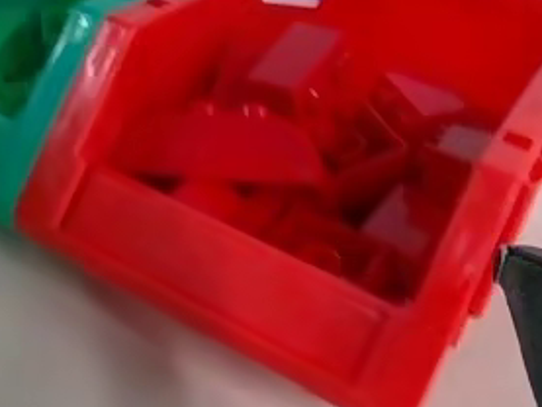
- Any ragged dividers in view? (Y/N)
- N.
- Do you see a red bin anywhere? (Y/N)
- Y.
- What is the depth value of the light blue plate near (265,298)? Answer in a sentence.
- I don't see a light blue plate.
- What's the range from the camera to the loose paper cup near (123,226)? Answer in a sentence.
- The camera can't see the loose paper cup from here.
